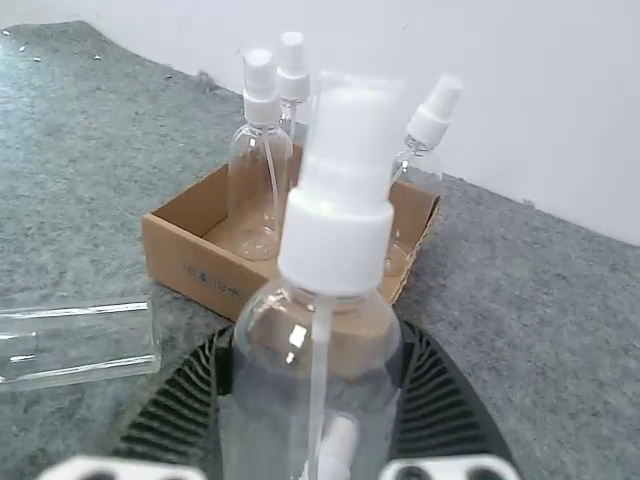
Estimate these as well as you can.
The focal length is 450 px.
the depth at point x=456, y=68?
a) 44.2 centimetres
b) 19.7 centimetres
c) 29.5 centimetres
a)

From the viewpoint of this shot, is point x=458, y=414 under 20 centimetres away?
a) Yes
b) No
a)

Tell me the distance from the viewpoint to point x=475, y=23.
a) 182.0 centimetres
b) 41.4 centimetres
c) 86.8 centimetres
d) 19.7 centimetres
b)

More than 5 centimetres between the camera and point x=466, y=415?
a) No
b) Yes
b)

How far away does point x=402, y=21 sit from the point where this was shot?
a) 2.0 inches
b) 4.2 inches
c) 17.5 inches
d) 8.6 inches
c)

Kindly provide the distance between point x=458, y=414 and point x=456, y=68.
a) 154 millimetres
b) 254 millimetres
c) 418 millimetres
c)

